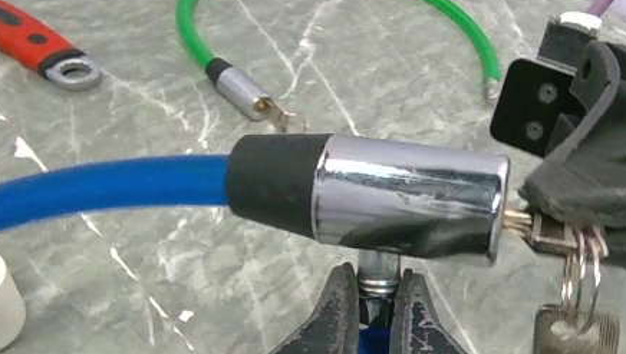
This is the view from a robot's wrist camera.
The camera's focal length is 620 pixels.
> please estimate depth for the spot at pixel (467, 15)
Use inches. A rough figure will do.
around 24in
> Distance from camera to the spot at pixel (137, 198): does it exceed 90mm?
yes
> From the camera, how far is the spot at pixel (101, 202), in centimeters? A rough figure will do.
around 16cm
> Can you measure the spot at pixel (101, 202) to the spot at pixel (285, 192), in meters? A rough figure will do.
around 0.05m
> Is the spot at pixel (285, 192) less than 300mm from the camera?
yes
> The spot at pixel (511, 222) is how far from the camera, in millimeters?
around 129mm
